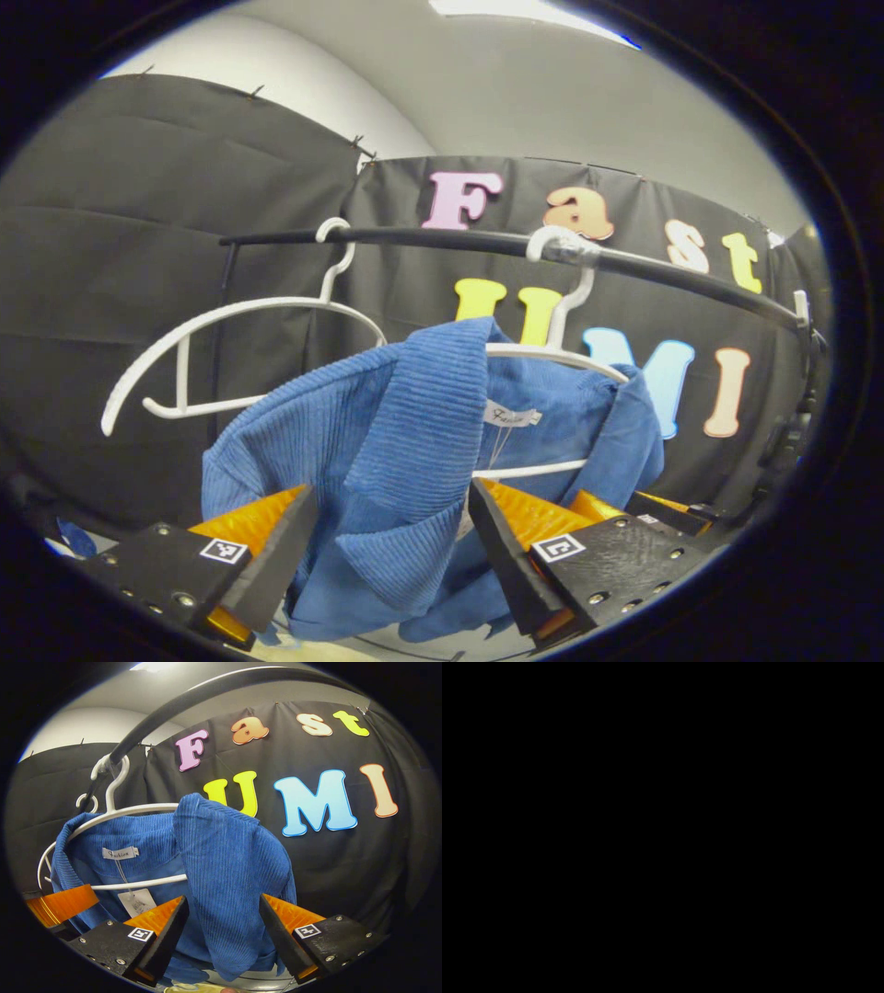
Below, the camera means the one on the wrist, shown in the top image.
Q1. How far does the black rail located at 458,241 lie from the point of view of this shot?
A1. Around 9.0 inches.

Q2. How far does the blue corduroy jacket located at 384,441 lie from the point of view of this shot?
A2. Around 5.4 inches.

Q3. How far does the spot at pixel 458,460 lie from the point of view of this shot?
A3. Around 5.4 inches.

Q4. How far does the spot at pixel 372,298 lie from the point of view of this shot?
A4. Around 39.9 inches.

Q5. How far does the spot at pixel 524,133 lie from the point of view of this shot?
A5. Around 89.5 inches.

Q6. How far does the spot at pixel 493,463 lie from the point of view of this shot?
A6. Around 7.3 inches.

